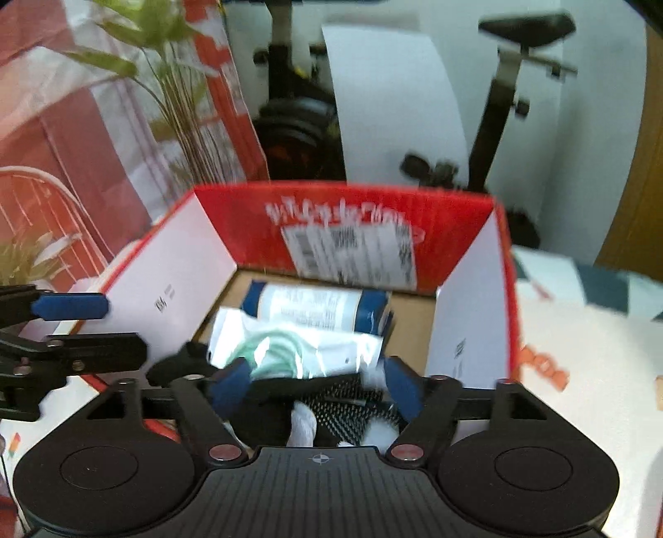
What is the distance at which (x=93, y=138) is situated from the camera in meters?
0.390

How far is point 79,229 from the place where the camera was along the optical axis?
0.420 meters

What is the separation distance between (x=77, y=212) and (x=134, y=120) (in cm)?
20.8

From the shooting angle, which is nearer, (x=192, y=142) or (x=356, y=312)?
(x=356, y=312)

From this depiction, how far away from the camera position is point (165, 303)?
11.44 inches

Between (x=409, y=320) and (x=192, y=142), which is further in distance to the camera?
(x=192, y=142)

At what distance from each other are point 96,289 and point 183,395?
0.513 metres

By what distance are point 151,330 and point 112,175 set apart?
377mm

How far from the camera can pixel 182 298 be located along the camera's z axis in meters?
0.311

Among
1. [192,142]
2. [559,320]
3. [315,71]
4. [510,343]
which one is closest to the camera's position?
[510,343]

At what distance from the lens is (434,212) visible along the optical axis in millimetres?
239

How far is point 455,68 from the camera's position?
71.6cm

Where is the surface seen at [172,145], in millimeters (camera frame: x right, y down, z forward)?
(-305, -309, 555)

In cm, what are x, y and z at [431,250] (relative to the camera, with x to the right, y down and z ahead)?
(10.5, -3.6, 26.6)

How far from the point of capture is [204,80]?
1.852 feet

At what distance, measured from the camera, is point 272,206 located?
0.297 meters

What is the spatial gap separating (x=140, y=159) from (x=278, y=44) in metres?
0.498

